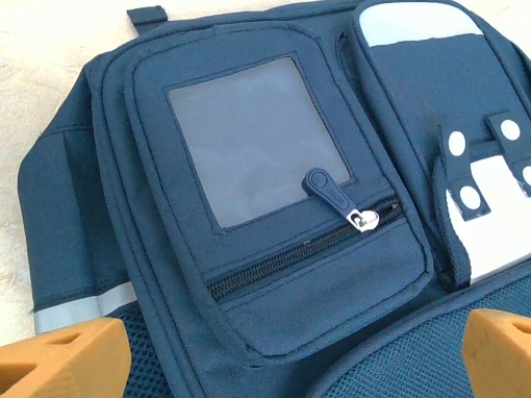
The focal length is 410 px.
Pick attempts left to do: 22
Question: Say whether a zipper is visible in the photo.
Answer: Yes, a zipper is visible.

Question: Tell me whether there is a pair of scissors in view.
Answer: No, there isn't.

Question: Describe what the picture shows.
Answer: A navy blue bag with a clear window pocket, a zipper and pale panels lies on a light surface, with orange gripper fingertips at the lower corners.

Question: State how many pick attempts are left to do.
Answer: There are 22 pick attempts left to do.

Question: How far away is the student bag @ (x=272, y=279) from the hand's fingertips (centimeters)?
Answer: 9.1 cm

